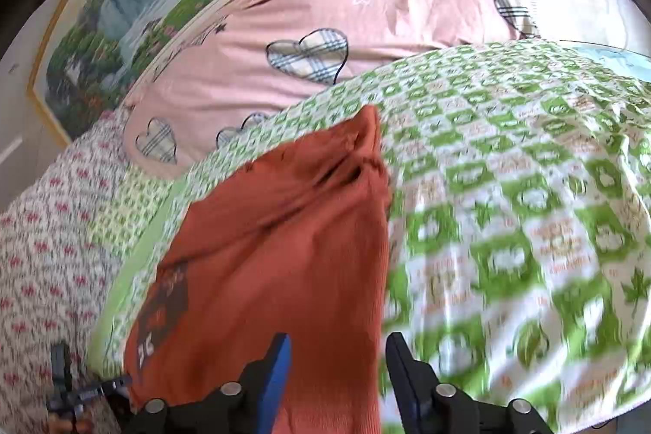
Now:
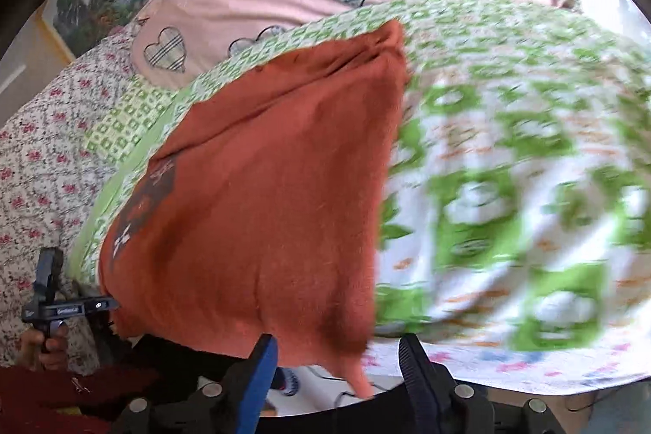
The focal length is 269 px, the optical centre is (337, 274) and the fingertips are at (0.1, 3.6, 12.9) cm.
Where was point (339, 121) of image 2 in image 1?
[335, 259]
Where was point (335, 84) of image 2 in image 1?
[326, 211]
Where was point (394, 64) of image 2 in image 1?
[376, 184]
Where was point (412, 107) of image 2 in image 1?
[397, 243]
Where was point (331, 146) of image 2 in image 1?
[333, 292]
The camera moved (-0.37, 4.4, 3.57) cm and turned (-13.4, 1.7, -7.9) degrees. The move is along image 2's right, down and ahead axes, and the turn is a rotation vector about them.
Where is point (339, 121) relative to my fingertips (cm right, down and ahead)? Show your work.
Same point in image 1: (335, 259)
Lens distortion: too large to triangulate
Depth ~ 15.4 cm
Right of the camera ~ 0.1 cm
Down from the camera ~ -9.9 cm
From the fingertips = (right, down, depth) - fingertips = (0.1, -9.9, 15.4) - (0.1, 3.6, 12.9) = (0.0, -13.5, 2.5) cm
Would the fingertips close on that exact spot? no
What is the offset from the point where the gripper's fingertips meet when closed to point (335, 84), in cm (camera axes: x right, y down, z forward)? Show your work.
Same point in image 1: (326, 211)
Lens distortion: too large to triangulate
Depth ~ 17.2 cm
Right of the camera ~ -0.1 cm
Down from the camera ~ -14.9 cm
From the fingertips = (right, down, depth) - fingertips = (-0.1, -14.9, 17.2) - (0.1, 3.6, 12.9) = (-0.2, -18.5, 4.3) cm
Would the fingertips close on that exact spot? no
